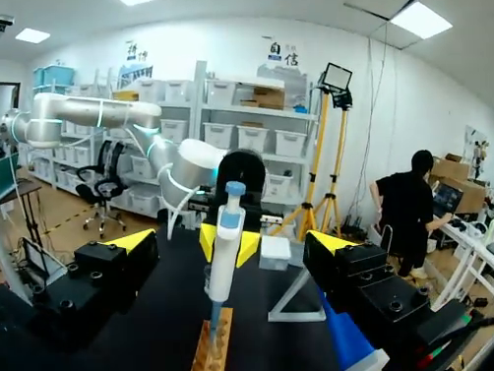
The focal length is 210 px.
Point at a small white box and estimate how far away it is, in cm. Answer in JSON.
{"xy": [218, 134], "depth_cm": 195.6}
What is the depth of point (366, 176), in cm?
227.7
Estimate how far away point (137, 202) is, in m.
2.168
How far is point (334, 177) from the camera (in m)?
1.920
